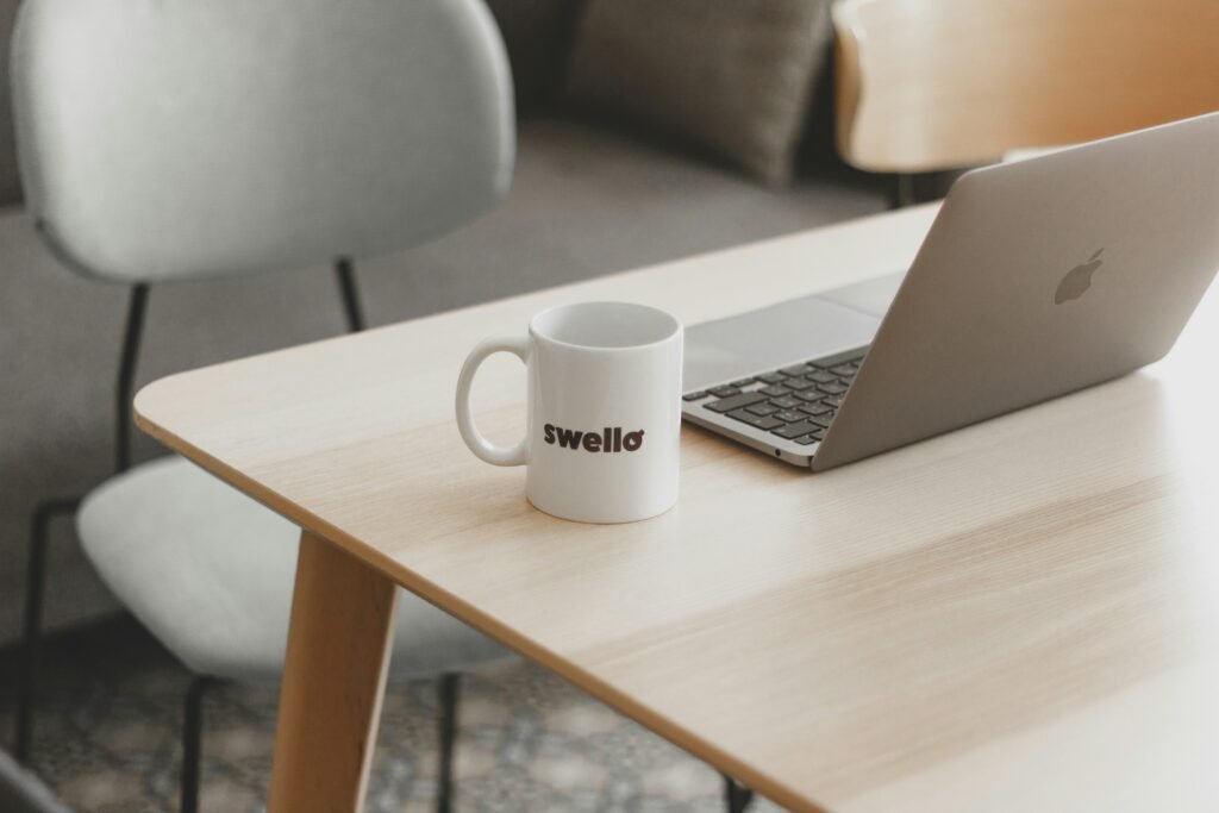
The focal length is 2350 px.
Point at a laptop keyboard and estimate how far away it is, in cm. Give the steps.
Pixel: (786, 396)
Endpoints: (683, 399), (850, 385)
Span in pixels = √((850 - 683)² + (399 - 385)²) = 168 px
Physical span ≈ 10.1 cm
Distance from the camera = focal length × physical span / span in pixels = 2350 × 10.1 / 168 = 141.3 cm
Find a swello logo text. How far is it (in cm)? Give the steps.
Pixel: (595, 439)
Endpoints: (547, 436), (643, 442)
Span in pixels = √((643 - 547)² + (442 - 436)²) = 96 px
Physical span ≈ 5.2 cm
Distance from the camera = focal length × physical span / span in pixels = 2350 × 5.2 / 96 = 127.3 cm
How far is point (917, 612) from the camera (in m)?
1.200
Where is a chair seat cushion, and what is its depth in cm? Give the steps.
Pixel: (231, 577)
Endpoints: (77, 516), (505, 655)
Span in pixels = √((505 - 77)² + (655 - 516)²) = 450 px
Physical span ≈ 34.4 cm
Distance from the camera = focal length × physical span / span in pixels = 2350 × 34.4 / 450 = 179.6 cm
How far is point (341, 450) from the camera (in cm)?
137.6
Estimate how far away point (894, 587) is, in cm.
122.3
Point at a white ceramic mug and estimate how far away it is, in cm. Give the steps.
Pixel: (594, 410)
Endpoints: (585, 302), (601, 521)
Span in pixels = √((601 - 585)² + (521 - 302)²) = 220 px
Physical span ≈ 12.0 cm
Distance from the camera = focal length × physical span / span in pixels = 2350 × 12.0 / 220 = 128.2 cm
